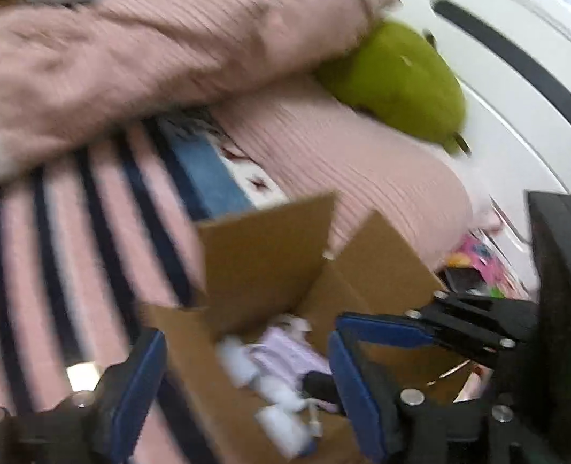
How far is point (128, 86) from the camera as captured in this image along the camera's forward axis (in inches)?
14.28

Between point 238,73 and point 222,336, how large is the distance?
406 millimetres

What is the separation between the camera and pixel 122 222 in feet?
1.213

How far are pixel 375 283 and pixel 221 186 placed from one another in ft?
0.932

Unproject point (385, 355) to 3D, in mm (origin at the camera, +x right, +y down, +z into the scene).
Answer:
(92, 109, 272)

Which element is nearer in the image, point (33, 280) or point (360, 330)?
point (360, 330)

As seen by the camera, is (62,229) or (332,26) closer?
(62,229)

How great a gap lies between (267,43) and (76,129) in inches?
12.48

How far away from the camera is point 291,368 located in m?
0.295

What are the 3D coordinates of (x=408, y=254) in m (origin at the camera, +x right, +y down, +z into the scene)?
(0.100, 0.017, 0.253)

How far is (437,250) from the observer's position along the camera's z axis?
45.7 centimetres

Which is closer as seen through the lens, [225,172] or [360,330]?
[360,330]

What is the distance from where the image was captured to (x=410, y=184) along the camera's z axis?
0.479m

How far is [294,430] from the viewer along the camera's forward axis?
266 mm

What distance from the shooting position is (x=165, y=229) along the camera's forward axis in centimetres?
38.8

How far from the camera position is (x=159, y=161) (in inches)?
18.20

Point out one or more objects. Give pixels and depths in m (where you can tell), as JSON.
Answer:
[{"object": "white headboard", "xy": [517, 47]}, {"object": "green plush", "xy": [399, 84], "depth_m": 0.553}]

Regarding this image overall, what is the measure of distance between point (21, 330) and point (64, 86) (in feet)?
0.985
